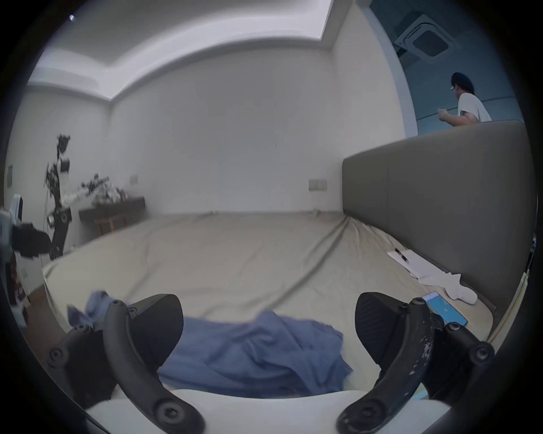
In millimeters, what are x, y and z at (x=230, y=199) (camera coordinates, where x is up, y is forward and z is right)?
(170, 1514, -400)

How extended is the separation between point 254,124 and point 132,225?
149.8 centimetres

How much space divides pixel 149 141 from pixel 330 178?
2059 millimetres

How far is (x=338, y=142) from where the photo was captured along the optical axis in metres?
1.335

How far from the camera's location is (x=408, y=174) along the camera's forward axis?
0.521m

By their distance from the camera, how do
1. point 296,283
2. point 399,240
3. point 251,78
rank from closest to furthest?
point 296,283
point 399,240
point 251,78

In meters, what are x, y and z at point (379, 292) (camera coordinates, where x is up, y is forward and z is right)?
(-0.207, 0.349, 0.301)

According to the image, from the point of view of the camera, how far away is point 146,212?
159.9 centimetres

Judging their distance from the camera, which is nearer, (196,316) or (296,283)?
(196,316)

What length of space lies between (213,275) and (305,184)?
1.195m

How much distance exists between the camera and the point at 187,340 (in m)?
0.230

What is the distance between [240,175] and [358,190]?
102.7cm

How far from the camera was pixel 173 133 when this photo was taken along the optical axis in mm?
1371

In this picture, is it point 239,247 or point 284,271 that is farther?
point 239,247

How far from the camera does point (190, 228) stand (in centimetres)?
103.4

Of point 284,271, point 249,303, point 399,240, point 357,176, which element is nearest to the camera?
point 249,303

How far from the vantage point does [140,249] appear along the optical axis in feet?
2.179

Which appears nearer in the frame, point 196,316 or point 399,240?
point 196,316

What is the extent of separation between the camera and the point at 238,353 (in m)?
0.221

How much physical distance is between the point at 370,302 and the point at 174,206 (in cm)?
187.6

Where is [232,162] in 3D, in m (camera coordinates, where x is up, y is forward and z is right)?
(0.516, 1.433, -0.375)

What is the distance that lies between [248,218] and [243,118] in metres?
0.958

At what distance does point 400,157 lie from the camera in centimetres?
55.5
